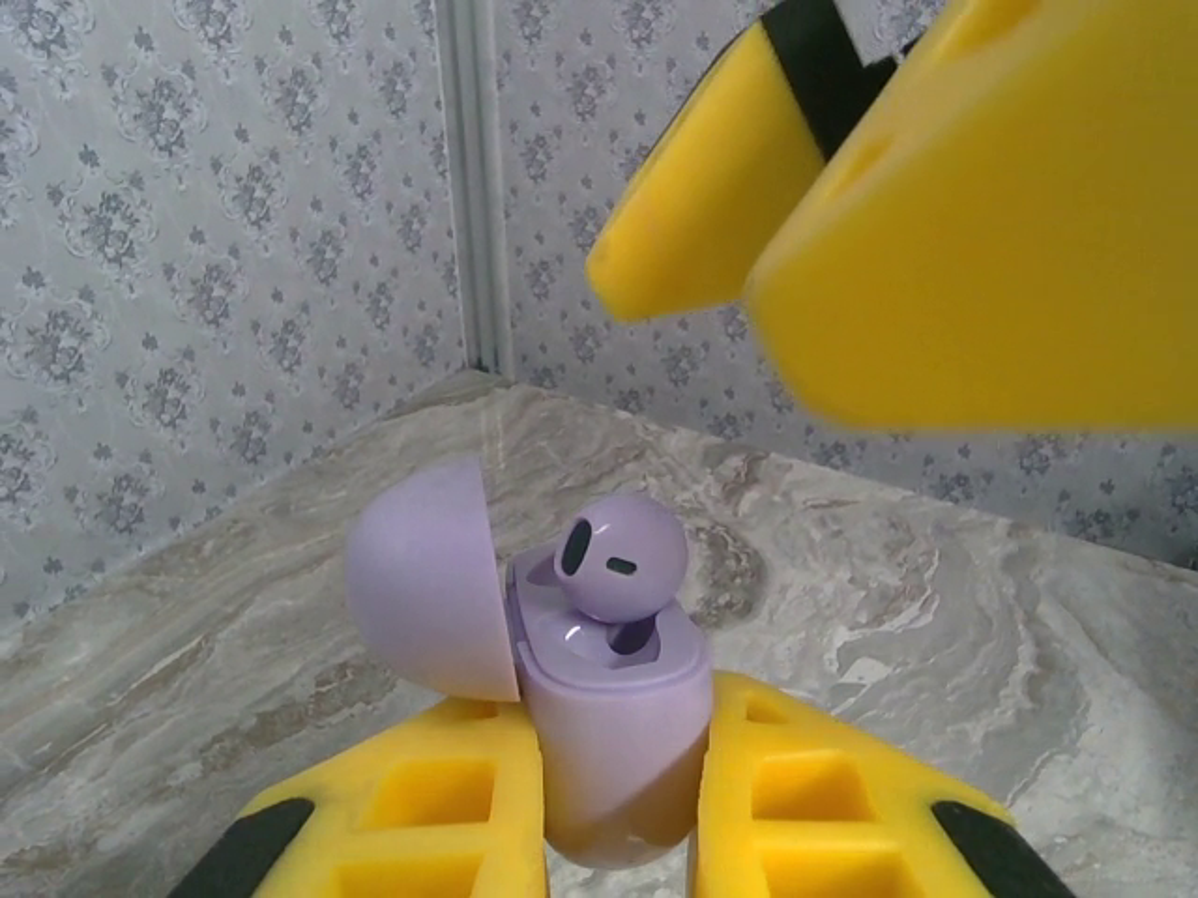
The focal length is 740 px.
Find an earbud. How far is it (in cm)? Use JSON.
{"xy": [622, 552], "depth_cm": 8.3}
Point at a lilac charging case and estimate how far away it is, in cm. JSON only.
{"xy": [613, 693], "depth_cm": 7.1}
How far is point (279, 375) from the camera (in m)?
0.651
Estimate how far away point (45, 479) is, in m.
0.501
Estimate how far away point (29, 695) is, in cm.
44.3
